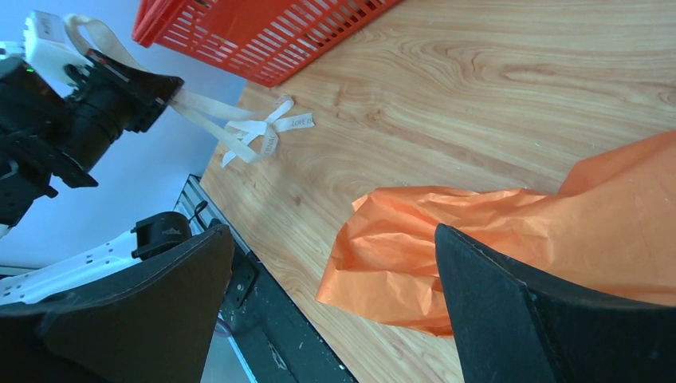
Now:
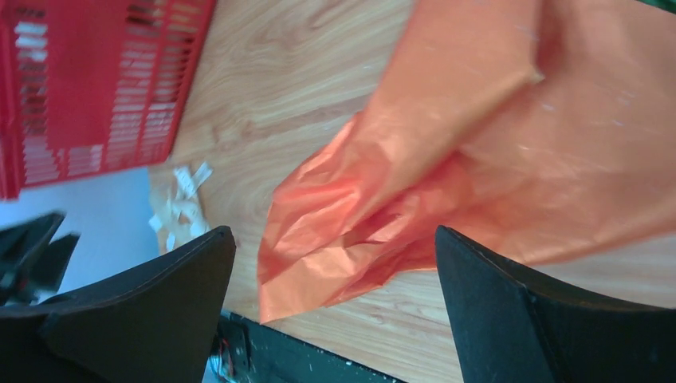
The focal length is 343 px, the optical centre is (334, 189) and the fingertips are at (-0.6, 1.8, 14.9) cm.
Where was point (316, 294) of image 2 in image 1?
[382, 311]
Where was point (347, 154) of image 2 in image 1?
[498, 221]
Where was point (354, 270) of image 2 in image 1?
[428, 313]
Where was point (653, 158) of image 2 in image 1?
out of view
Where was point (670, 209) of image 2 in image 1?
out of view
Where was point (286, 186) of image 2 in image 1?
[396, 195]
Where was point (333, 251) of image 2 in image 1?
[420, 285]
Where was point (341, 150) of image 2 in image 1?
[483, 208]
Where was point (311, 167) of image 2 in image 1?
[439, 200]
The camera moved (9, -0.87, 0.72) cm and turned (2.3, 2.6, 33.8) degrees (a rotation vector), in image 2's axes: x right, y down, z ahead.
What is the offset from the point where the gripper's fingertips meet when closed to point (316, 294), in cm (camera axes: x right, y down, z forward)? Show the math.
Match in image 1: (382, 311)
Lens distortion: small
Corrected for the turn = (382, 311) rotated by (-2.3, -2.6, -33.8) degrees = (431, 281)
Shift in x = 431 - 316 = 115 px
Pixels from centre = 431 - 334 = 97 px
Depth = (focal length * move right - pixels from centre * move ahead) / shift = (343 * 9 - 97 * 0.72) / 115 = (3087 - 69.84) / 115 = 3017.16 / 115 = 26.2 cm
Right of the camera = (x - centre x) * depth / focal length = (316 - 334) * 26.2 / 343 = -1.4 cm
Down from the camera = (y - centre y) * depth / focal length = (294 - 189) * 26.2 / 343 = 8.0 cm
Offset = (right, down, depth) - fingertips = (-1.4, 8.0, 26.2) - (-0.6, 1.8, 14.9) = (-0.8, 6.2, 11.3) cm
Between the fingers? no
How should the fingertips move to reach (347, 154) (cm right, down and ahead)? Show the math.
Match in image 1: (498, 221)
Lens distortion: small
Corrected for the turn = (498, 221) rotated by (-2.3, -2.6, -33.8) degrees = (474, 143)
Shift in x = 474 - 347 = 127 px
Pixels from centre = 474 - 334 = 140 px
Depth = (focal length * move right - pixels from centre * move ahead) / shift = (343 * 9 - 140 * 0.72) / 127 = (3087 - 100.8) / 127 = 2986.2 / 127 = 23.5 cm
Right of the camera = (x - centre x) * depth / focal length = (347 - 334) * 23.5 / 343 = 0.9 cm
Down from the camera = (y - centre y) * depth / focal length = (154 - 189) * 23.5 / 343 = -2.4 cm
Offset = (right, down, depth) - fingertips = (0.9, -2.4, 23.5) - (-0.6, 1.8, 14.9) = (1.5, -4.2, 8.6) cm
Between the fingers? no
